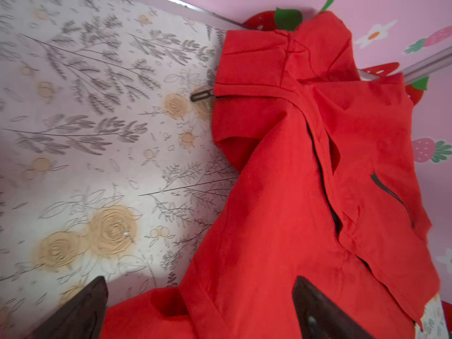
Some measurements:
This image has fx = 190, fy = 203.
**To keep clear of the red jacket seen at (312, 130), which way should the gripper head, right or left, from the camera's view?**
left

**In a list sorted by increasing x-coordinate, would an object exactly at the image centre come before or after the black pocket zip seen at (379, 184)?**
before

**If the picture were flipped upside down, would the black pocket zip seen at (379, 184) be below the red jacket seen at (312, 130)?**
no

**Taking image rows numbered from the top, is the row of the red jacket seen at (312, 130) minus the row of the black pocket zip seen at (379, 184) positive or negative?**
negative

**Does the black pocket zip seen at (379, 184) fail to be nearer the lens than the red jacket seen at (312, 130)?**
yes

